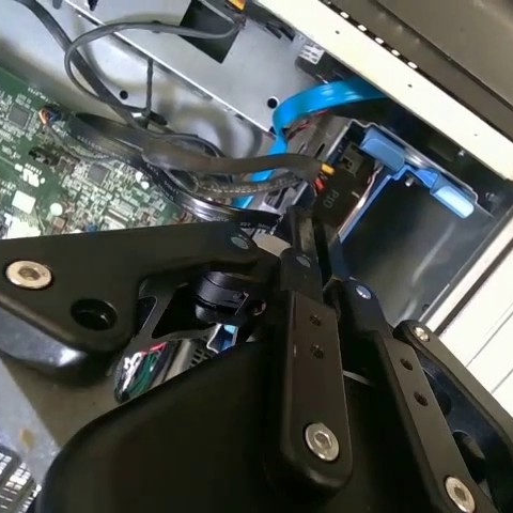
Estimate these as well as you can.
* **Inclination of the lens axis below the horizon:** 70 deg
